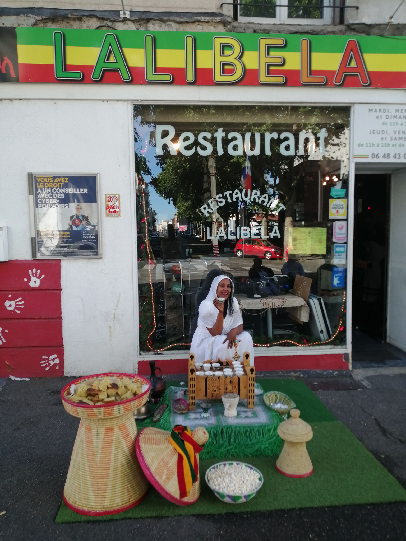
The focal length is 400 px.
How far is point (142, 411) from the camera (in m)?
3.734
